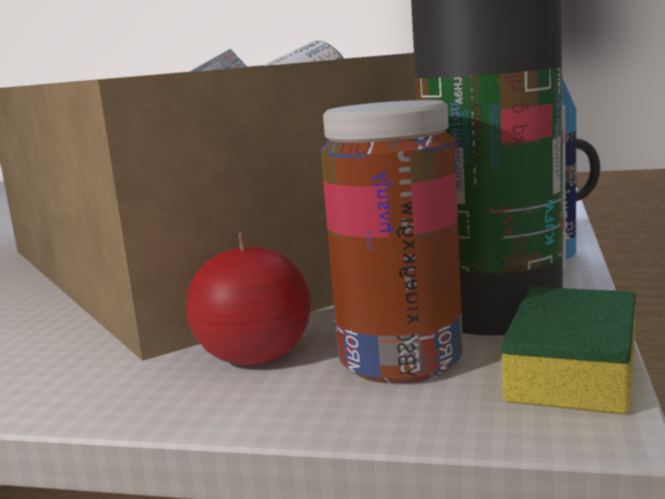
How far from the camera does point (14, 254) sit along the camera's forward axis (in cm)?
77.6

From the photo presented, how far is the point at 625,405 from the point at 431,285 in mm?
107

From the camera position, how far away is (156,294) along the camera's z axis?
0.46 metres

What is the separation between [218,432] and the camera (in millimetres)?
359

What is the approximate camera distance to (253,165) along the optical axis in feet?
1.56

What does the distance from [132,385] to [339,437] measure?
14.1 cm

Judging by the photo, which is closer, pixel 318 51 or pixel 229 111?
pixel 229 111

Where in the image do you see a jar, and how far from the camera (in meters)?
(393, 239), 0.369 meters

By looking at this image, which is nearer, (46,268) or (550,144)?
(550,144)

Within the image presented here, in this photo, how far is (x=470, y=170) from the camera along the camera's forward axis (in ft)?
1.40

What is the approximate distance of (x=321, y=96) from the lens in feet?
1.63

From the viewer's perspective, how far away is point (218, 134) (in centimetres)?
46.0

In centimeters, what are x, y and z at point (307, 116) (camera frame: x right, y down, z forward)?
(-1.6, -8.9, 49.2)

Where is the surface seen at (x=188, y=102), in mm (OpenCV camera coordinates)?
(-87, -89, 446)

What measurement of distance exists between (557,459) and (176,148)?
0.906 feet

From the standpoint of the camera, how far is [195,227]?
0.46 metres

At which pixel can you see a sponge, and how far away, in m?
(571,350), 0.343 m

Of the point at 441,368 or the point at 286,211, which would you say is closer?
the point at 441,368

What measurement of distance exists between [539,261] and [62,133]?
329mm
